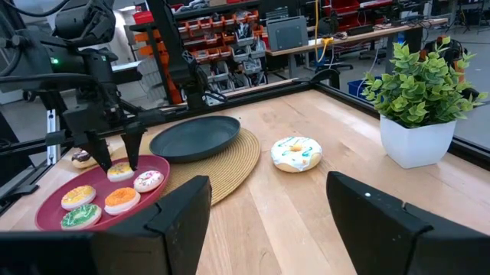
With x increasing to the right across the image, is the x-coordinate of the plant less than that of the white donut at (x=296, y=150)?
No
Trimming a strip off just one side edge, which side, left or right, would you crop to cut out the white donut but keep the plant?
Left
